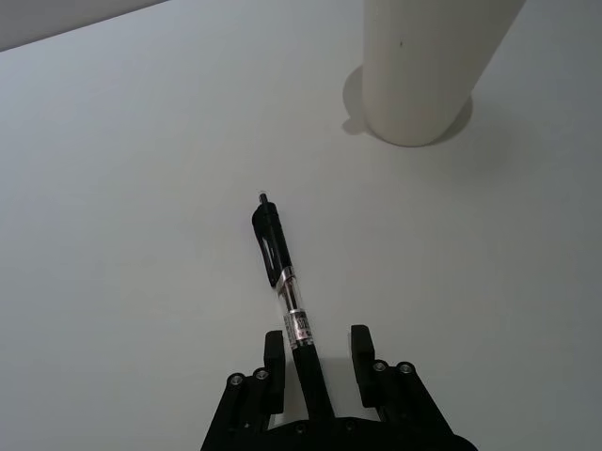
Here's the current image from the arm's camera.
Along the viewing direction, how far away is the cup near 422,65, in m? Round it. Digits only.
0.18
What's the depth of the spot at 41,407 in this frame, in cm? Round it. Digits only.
17
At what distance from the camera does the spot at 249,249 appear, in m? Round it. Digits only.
0.21
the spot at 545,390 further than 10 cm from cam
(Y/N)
Y
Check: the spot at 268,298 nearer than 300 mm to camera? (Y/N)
Y
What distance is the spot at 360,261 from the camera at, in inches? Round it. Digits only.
8
